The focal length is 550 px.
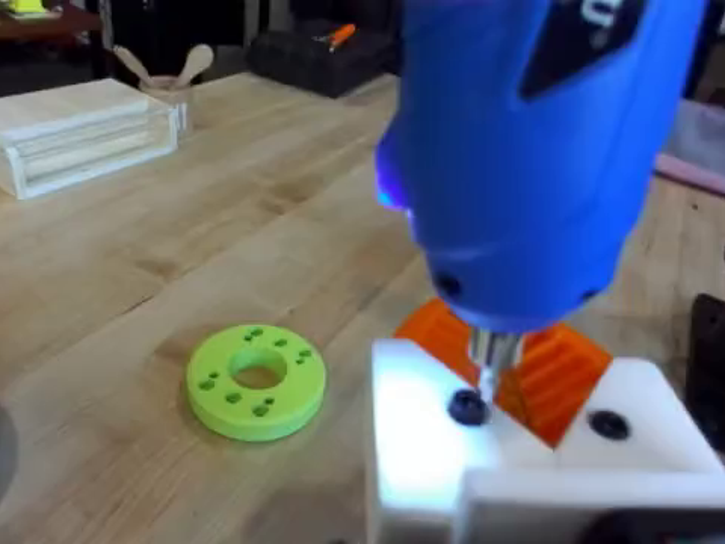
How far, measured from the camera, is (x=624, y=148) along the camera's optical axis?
8.1cm

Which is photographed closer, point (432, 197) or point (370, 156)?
point (432, 197)

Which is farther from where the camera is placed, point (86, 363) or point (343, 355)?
point (343, 355)

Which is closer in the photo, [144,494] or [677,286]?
[144,494]

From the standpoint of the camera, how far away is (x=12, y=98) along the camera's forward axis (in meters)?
0.567

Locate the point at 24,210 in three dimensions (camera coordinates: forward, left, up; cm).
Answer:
(50.2, 31.4, 5.7)

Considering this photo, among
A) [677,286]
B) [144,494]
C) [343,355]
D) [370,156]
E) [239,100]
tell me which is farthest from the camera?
[239,100]

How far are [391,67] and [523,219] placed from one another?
105.2 centimetres

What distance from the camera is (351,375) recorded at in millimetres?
396

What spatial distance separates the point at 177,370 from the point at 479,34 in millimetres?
346

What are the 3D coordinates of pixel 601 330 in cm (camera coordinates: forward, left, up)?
(49.0, -21.0, -5.1)

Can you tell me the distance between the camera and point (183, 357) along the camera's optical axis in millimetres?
385

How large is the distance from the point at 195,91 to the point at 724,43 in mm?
1616

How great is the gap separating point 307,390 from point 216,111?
0.543 metres

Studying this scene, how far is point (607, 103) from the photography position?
76 mm

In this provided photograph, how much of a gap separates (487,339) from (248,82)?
34.41 inches

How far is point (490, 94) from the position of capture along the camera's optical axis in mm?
78

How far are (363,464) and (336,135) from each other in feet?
1.731

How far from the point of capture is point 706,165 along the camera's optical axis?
30.81 inches

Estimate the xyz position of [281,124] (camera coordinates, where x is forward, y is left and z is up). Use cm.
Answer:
(76.6, 11.3, 20.5)

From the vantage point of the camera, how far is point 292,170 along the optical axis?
65.5 cm

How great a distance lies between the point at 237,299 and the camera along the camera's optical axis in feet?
1.463

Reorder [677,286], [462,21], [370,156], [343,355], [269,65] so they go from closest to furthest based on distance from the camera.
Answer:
[462,21] < [343,355] < [677,286] < [370,156] < [269,65]
